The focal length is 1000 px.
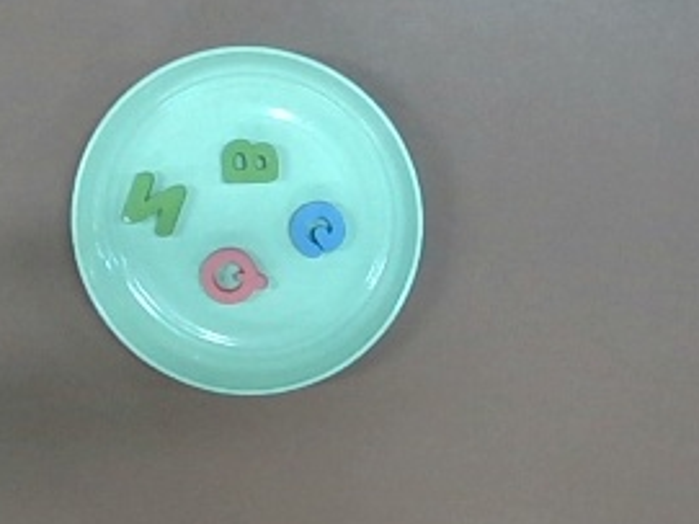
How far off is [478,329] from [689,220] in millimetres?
140

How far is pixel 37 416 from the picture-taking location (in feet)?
1.995

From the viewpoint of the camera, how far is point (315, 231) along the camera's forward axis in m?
0.580

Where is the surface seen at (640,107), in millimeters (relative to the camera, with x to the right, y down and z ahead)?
(169, -90, 576)

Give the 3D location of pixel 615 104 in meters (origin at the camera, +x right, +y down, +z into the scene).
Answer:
(0.153, -0.091, 0.576)

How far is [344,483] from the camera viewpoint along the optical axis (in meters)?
0.617

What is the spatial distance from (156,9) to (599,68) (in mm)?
256

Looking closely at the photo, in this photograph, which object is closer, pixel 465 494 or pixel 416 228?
pixel 416 228

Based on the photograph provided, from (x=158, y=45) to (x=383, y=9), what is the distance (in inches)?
5.11

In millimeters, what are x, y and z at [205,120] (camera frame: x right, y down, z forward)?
(-83, -82, 573)

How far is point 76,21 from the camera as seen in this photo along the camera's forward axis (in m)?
0.567

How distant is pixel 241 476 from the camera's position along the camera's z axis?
24.23 inches

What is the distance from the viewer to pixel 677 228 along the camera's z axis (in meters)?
0.589

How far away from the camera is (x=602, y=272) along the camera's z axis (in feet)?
1.948

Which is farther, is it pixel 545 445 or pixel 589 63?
pixel 545 445

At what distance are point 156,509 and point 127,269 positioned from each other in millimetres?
154

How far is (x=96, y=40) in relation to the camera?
1.865 ft

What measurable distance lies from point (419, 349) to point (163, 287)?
6.14 inches

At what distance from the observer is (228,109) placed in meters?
0.573

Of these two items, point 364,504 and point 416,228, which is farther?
point 364,504

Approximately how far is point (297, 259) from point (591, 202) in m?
0.176
